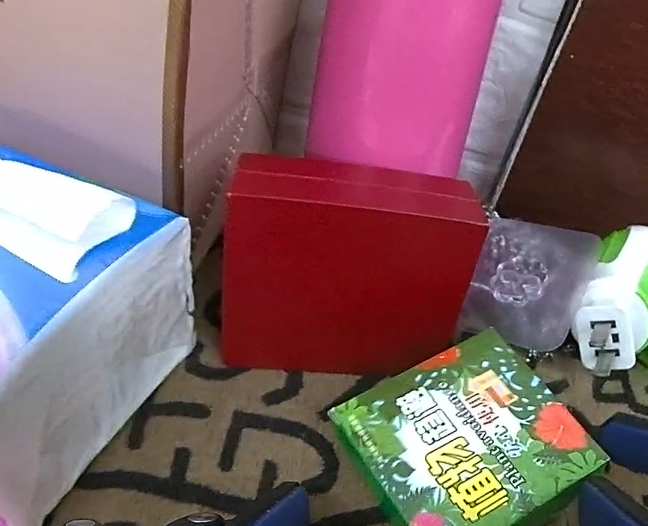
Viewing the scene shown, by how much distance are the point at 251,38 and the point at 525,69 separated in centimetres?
12.0

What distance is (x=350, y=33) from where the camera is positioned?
0.185 metres

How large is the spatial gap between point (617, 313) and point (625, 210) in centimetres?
8.7

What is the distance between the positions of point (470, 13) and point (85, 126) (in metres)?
0.132

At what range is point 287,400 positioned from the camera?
18.8cm

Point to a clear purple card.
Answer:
[523, 289]

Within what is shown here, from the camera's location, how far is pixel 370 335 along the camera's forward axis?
192mm

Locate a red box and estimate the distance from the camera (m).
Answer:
[351, 274], 0.178 m

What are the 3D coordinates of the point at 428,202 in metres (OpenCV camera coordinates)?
(0.033, -0.020, 0.175)

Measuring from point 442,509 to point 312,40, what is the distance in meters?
0.200

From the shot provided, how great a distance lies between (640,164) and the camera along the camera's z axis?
23.0cm

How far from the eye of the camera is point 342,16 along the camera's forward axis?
7.30 inches

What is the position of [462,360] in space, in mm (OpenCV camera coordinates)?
(42, 29, 165)

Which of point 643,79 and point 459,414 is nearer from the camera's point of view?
point 459,414

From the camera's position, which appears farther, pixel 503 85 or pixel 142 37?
pixel 503 85

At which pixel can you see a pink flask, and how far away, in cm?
(418,13), 17.5 cm

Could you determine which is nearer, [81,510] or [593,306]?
[81,510]

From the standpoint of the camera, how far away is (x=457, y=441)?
0.145 metres

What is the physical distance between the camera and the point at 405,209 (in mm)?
168

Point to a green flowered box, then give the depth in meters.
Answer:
[471,450], 0.142 meters

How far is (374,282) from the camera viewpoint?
18.0 cm
